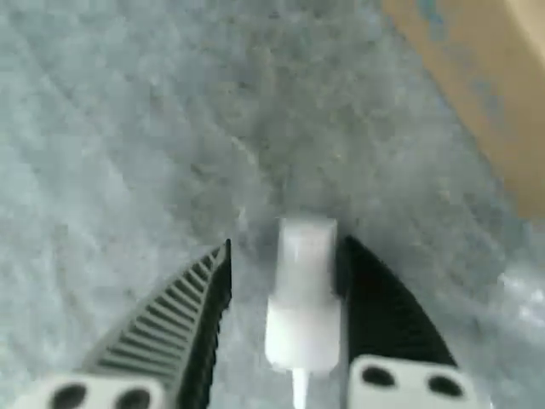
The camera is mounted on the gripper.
| the surface at (293,249) range from camera | 13.2 cm |
| distance from the surface at (20,189) to the grey carpet at pixel (128,128) | 5.4 cm |
| camera depth of the grey carpet at pixel (128,128) | 15.5 cm |
| Euclidean the surface at (185,382)–the surface at (293,249) | 6.3 cm |
| the surface at (473,368) to the surface at (510,216) straight line | 6.2 cm |
| the surface at (294,202) camera depth | 15.3 cm |
| more distant of the surface at (184,276) / the surface at (473,368) | The surface at (473,368) |
